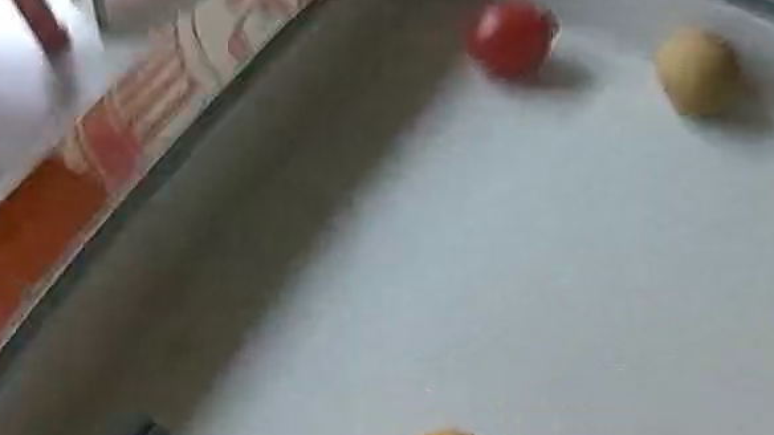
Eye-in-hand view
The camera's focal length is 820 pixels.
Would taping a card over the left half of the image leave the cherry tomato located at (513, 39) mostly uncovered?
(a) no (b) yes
(b) yes

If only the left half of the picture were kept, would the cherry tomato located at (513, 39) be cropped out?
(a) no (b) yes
(b) yes

